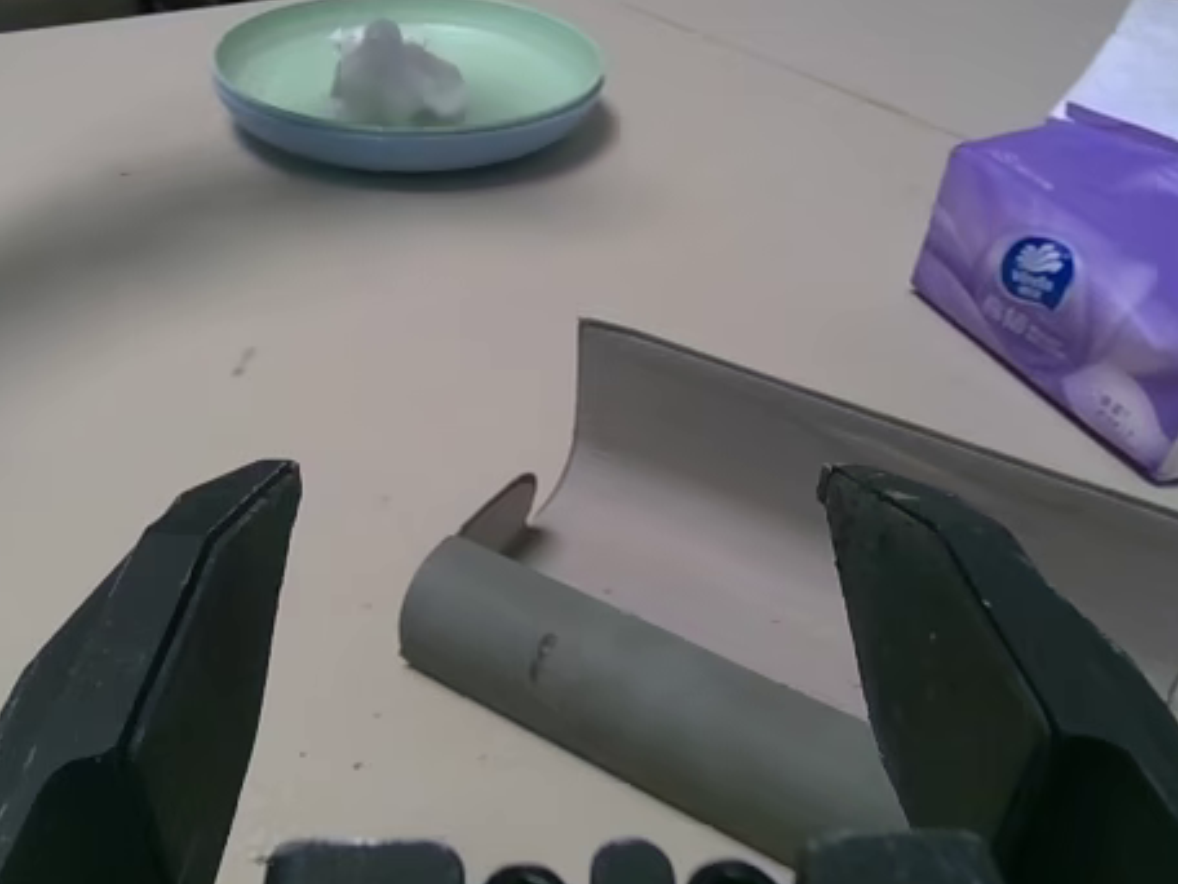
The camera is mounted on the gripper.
Please give distance of the mint-green round plate at (530, 63) from the white tissue wad at (393, 81). Measure in cm. Return JSON.
Answer: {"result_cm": 11.5}
teleop here, will the white tissue wad at (393, 81) fit between the pads at 2.2cm open? Return JSON.
Answer: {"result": false}
For this image, determine the depth of the mint-green round plate at (530, 63). Measure in cm. Return JSON.
Answer: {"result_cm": 53.0}
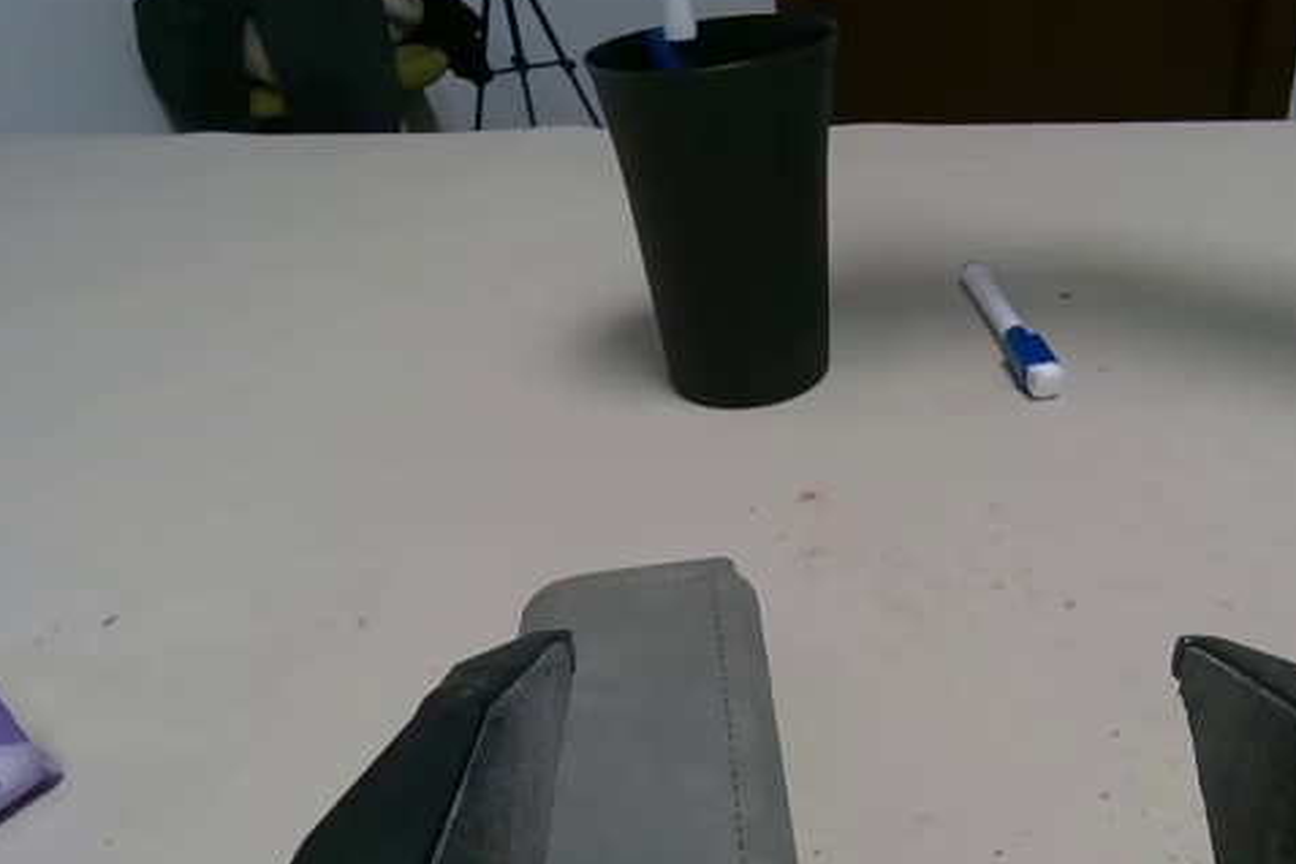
Please give distance of the blue-capped pen at (1033, 368) from the black cup at (721, 137). Measure in cm. Return JSON.
Answer: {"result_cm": 12.6}
teleop here, will the black cup fit between the pads at 3.9cm open? Return JSON.
Answer: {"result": false}
For this image, determine the depth of the black cup. Measure in cm. Return JSON.
Answer: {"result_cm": 31.1}
